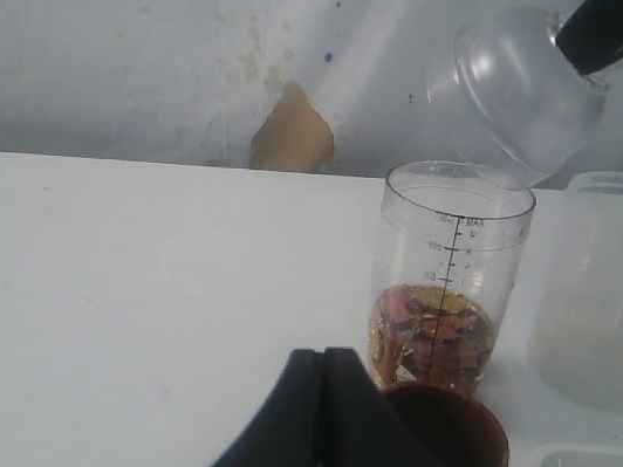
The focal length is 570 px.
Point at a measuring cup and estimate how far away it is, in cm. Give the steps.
Location: (453, 229)
Endpoints: (373, 269), (510, 287)
Span in pixels = sqrt((510 - 373)**2 + (287 - 269)**2) = 138 px
Actual span ~ 8.0 cm
Depth = focal length * actual span / span in pixels = 570 * 8.0 / 138 = 33.0 cm
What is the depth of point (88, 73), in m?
0.723
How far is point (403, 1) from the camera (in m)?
0.678
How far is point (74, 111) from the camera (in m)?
0.747
